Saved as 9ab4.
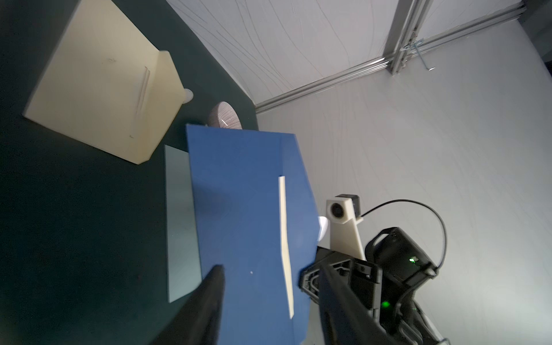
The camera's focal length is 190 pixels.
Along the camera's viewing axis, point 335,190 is 72.7 centimetres out.
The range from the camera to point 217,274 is 8.6 centimetres.
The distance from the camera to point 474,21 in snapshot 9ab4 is 63.5 centimetres.
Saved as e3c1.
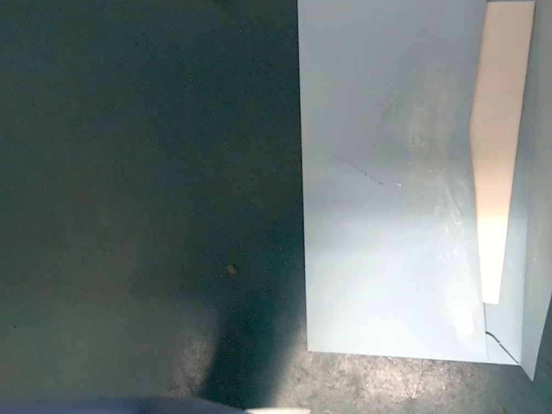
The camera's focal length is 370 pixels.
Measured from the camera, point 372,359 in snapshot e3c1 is 19.0 centimetres away.
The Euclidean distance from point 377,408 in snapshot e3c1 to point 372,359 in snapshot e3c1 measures 2.7 centimetres.
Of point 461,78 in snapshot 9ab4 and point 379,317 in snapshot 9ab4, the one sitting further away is point 461,78 in snapshot 9ab4.
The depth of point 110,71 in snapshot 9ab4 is 25.8 centimetres.
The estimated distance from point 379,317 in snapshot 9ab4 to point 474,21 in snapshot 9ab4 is 90.4 centimetres.
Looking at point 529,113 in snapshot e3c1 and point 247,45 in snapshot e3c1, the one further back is point 247,45 in snapshot e3c1.
